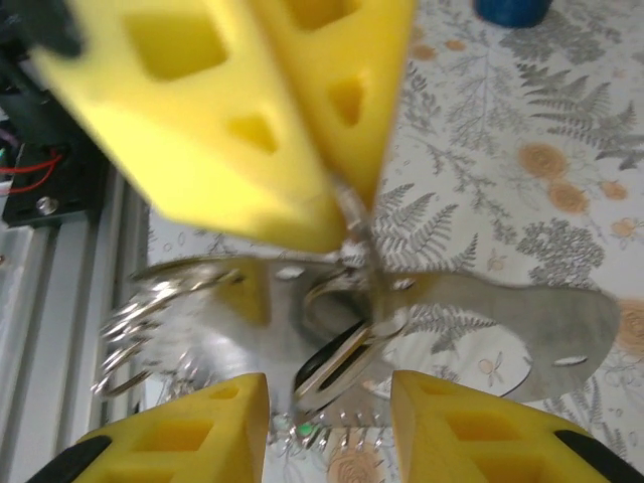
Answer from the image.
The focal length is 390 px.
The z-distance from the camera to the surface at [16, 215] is 29 cm.
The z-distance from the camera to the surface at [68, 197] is 30 cm.
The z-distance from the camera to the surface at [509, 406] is 7 cm.
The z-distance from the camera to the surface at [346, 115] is 5 cm.
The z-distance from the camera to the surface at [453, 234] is 29 cm.
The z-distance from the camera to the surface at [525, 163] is 32 cm.
